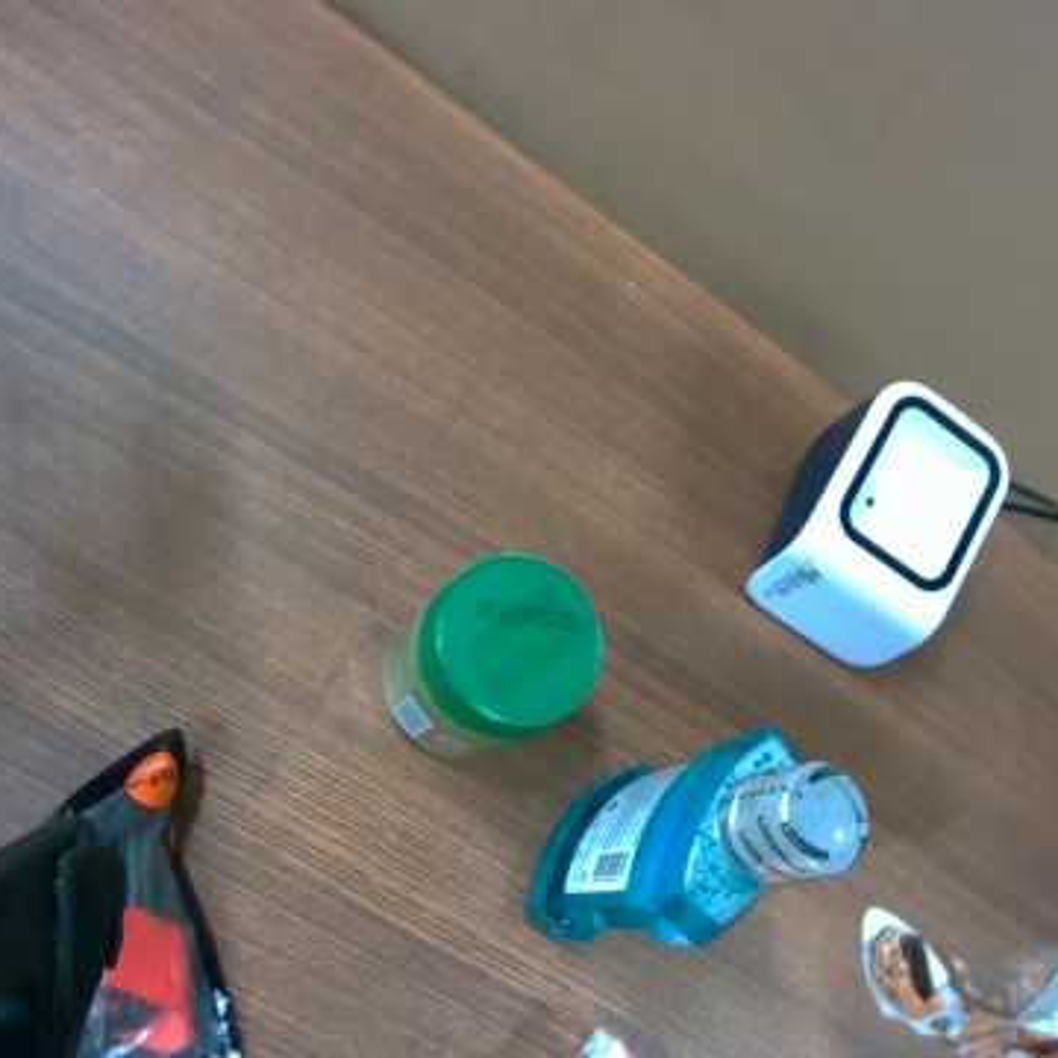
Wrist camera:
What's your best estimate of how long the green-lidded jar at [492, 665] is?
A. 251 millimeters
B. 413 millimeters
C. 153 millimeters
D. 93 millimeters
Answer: D
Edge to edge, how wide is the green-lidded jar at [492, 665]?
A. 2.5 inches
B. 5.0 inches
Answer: A
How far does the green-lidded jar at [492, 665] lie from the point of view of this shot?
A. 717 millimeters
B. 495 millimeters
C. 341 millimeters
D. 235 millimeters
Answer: C
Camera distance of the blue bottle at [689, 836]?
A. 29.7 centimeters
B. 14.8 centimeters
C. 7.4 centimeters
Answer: A
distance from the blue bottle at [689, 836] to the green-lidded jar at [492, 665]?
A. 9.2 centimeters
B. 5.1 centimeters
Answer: A
